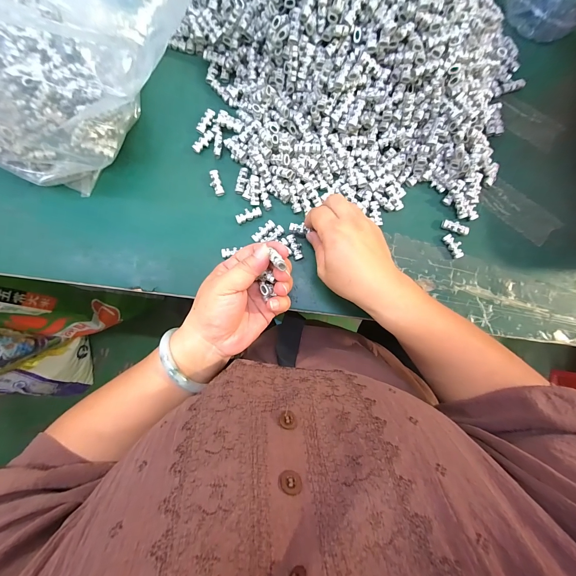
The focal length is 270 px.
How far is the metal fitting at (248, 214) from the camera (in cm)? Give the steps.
Edges: (235, 219), (261, 209)
Physical size ~ 3.2 cm
Size in pixels = sqrt((261 - 235)**2 + (219 - 209)**2) = 28 px
Distance from the camera = focal length * physical size / size in pixels = 270 * 3.2 / 28 = 30.9 cm
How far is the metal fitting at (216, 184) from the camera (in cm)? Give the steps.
Edges: (211, 169), (220, 196)
Physical size ~ 3.3 cm
Size in pixels = sqrt((220 - 211)**2 + (196 - 169)**2) = 28 px
Distance from the camera = focal length * physical size / size in pixels = 270 * 3.3 / 28 = 31.8 cm
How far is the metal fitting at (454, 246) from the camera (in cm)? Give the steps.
Edges: (447, 234), (461, 257)
Physical size ~ 3.2 cm
Size in pixels = sqrt((461 - 447)**2 + (257 - 234)**2) = 27 px
Distance from the camera = focal length * physical size / size in pixels = 270 * 3.2 / 27 = 32.0 cm
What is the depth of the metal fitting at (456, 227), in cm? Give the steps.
Edges: (441, 223), (469, 231)
Physical size ~ 3.4 cm
Size in pixels = sqrt((469 - 441)**2 + (231 - 223)**2) = 29 px
Distance from the camera = focal length * physical size / size in pixels = 270 * 3.4 / 29 = 31.7 cm
